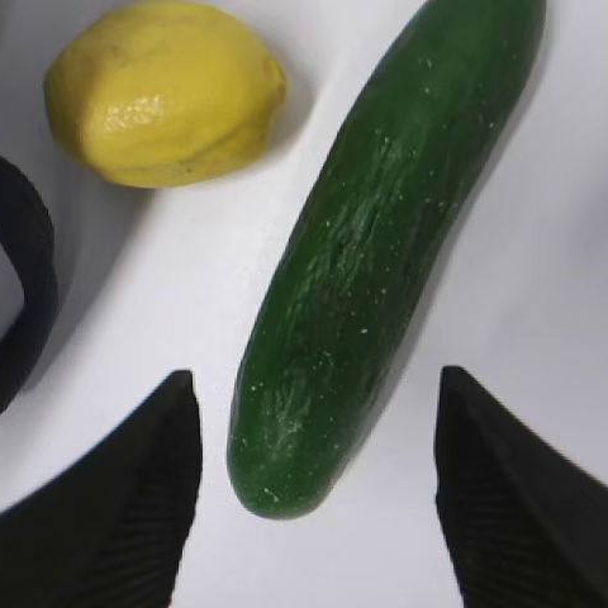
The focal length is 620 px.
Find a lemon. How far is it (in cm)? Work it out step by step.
Pixel: (166, 95)
Edges: (44, 93), (285, 93)
Size in pixels = 285 - 44 = 241 px
Real size ≈ 7.1 cm
Distance = focal length * real size / size in pixels = 620 * 7.1 / 241 = 18.3 cm
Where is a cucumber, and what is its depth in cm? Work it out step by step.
Pixel: (411, 151)
Edges: (302, 213), (430, 270)
Size in pixels = sqrt((430 - 302)^2 + (270 - 213)^2) = 140 px
Real size ≈ 4.0 cm
Distance = focal length * real size / size in pixels = 620 * 4.0 / 140 = 17.7 cm
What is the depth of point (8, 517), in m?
0.072
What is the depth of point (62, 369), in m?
0.238
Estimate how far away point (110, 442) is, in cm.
8.9
